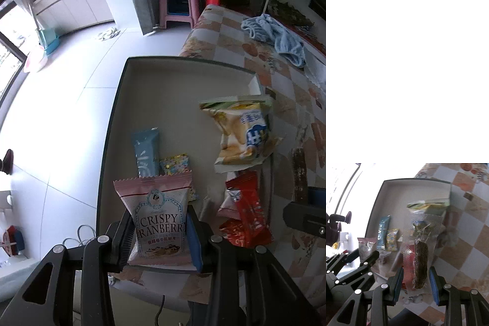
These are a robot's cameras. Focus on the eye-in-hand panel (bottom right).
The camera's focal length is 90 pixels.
What's the distance between the spot at column 401, row 226 and the spot at column 448, row 222?
[A] 24.4 centimeters [B] 12.9 centimeters
[B]
What's the distance between the spot at column 481, row 206 and the spot at column 420, row 228?
[A] 33.1 centimeters [B] 19.7 centimeters [C] 11.7 centimeters [D] 55.7 centimeters
[B]
What's the distance between the spot at column 485, row 208 and the spot at column 463, row 214?
[A] 14.8 centimeters [B] 7.3 centimeters
[B]
Tell me the distance from the camera to the spot at column 420, row 228.
[A] 14.8 centimeters [B] 29.8 centimeters
[A]
Is it more than 12 centimeters from the camera to the spot at column 463, row 214?
[A] Yes [B] No
[A]
What depth would a depth sensor at the camera report for the spot at column 401, row 226?
[A] 9.0 centimeters [B] 24.6 centimeters [C] 14.9 centimeters
[B]
